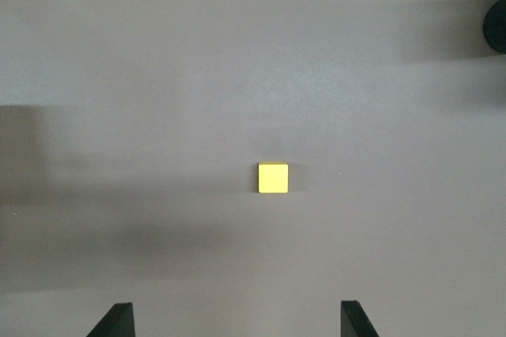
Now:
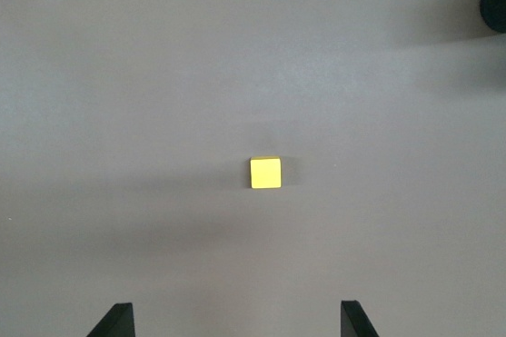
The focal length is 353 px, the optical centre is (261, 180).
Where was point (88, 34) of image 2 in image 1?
[105, 35]
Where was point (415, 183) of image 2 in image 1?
[416, 194]
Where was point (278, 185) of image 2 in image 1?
[284, 191]
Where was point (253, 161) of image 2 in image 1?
[261, 166]
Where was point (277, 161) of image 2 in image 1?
[285, 166]
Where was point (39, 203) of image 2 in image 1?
[46, 200]
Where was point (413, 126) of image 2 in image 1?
[416, 139]
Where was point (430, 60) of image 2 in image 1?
[434, 76]
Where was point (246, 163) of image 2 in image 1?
[254, 167]
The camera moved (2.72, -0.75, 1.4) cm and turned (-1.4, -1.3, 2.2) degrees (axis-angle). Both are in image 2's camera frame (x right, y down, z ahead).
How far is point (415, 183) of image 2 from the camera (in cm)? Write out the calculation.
In image 1: (416, 194)
Lens distortion: small
Corrected for the turn = (416, 194) rotated by (1.4, 1.3, -2.2) degrees = (426, 179)
Disparity in x = 426 - 415 = 11 px
Pixels from centre = 426 - 261 = 165 px
Depth = (focal length * move right - pixels from centre * move ahead) / disparity = (353 * 2.72 - 165 * 1.4) / 11 = (960.16 - 231) / 11 = 729.16 / 11 = 66.3 cm
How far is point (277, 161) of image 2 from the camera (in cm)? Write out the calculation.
In image 1: (285, 166)
Lens distortion: small
Corrected for the turn = (285, 166) rotated by (1.4, 1.3, -2.2) degrees = (292, 156)
Disparity in x = 292 - 277 = 15 px
Pixels from centre = 292 - 261 = 31 px
Depth = (focal length * move right - pixels from centre * move ahead) / disparity = (353 * 2.72 - 31 * 1.4) / 15 = (960.16 - 43.4) / 15 = 916.76 / 15 = 61.1 cm
